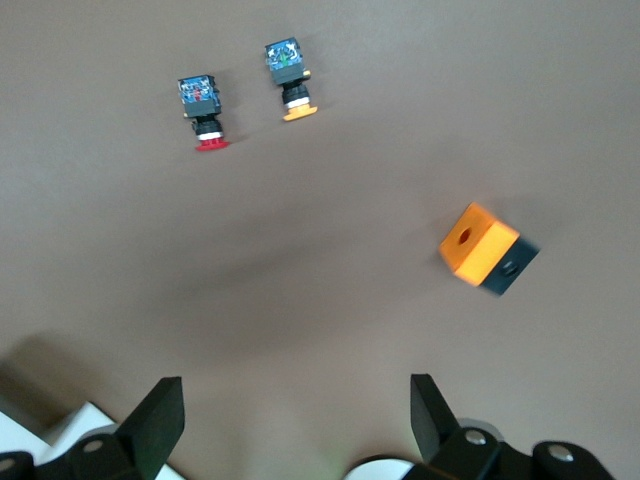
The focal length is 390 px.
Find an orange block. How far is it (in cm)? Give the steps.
Pixel: (478, 240)
Edges: (455, 273), (496, 218)
Size in the image = sqrt((496 - 455)^2 + (273 - 218)^2) = 69 px
Real size: about 7.5 cm
Distance from the camera = focal length * real size / size in the image = 390 * 7.5 / 69 = 42.4 cm
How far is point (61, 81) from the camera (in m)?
0.433
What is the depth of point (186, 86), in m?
0.409
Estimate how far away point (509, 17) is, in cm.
40.3
